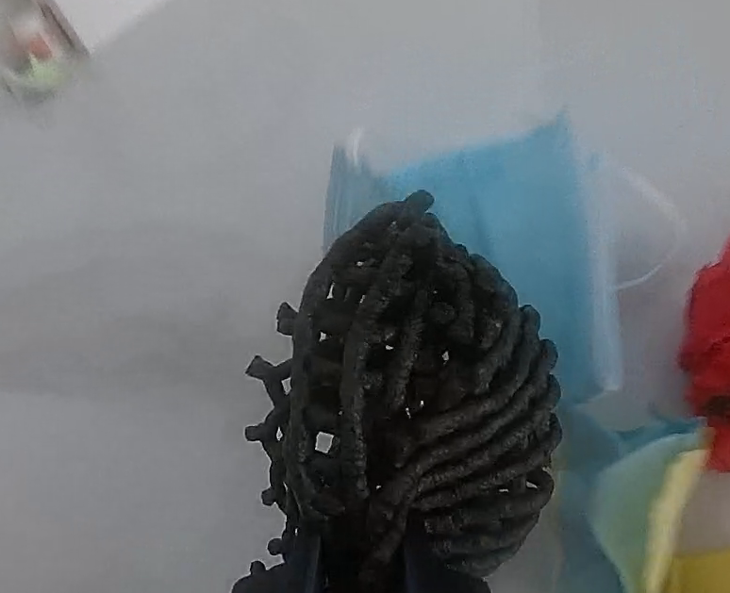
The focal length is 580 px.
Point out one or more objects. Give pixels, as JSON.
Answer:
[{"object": "black woven net bag", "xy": [415, 386]}, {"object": "blue face mask", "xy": [504, 217]}]

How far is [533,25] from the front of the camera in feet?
1.047

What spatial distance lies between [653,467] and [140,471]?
19.1cm

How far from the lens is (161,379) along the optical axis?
239 millimetres

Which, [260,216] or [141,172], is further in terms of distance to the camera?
[141,172]

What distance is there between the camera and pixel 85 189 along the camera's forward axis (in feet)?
1.076

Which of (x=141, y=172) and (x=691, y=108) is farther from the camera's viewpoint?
(x=141, y=172)

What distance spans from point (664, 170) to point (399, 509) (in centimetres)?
21.7

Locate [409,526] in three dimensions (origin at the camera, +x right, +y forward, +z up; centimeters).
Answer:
(0.9, 10.7, -4.5)

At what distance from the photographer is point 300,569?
0.304ft

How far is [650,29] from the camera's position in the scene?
0.302 m

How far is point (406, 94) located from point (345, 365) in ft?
0.750

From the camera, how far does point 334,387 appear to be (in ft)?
0.374

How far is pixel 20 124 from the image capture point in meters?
0.409

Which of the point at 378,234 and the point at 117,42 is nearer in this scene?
the point at 378,234

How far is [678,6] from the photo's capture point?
0.313m

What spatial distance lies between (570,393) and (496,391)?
0.036 m

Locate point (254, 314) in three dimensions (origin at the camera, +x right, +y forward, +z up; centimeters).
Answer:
(-4.8, 24.6, -0.7)
